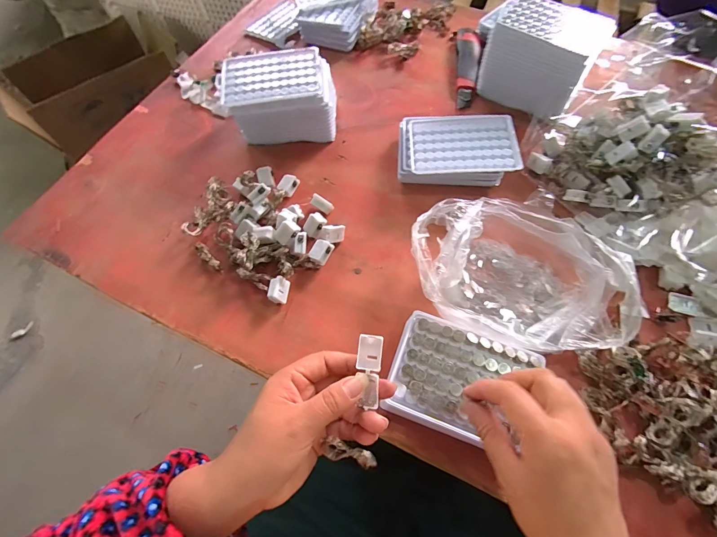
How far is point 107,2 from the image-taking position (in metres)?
1.127

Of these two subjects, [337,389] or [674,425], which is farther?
[674,425]

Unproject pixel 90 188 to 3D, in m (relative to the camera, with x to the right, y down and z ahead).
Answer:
(-0.366, -0.109, 0.474)

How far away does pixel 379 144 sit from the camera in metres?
0.490

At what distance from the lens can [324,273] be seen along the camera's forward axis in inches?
15.87

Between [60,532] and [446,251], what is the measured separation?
1.268 ft

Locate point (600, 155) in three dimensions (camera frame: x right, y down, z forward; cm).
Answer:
(29.1, -13.6, 41.5)

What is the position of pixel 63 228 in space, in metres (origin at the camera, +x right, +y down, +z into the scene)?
(-0.381, -0.052, 0.447)

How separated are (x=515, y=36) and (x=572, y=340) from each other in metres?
0.385

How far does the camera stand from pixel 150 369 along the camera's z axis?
902 mm

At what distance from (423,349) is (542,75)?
1.287 feet

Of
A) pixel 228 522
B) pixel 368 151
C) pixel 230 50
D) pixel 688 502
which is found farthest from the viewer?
pixel 230 50

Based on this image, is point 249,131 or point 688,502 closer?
point 688,502

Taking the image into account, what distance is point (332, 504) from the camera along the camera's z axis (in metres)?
0.389

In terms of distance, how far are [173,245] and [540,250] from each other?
0.443 meters

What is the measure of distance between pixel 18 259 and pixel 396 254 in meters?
1.263

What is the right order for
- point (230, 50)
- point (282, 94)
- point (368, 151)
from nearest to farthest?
point (282, 94)
point (368, 151)
point (230, 50)

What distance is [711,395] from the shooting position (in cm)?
30.1

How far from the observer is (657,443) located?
299mm

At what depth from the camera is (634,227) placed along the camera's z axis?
0.398 metres

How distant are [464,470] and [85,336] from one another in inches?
40.67

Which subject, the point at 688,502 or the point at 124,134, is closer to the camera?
the point at 688,502

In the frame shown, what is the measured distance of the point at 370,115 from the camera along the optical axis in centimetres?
52.3
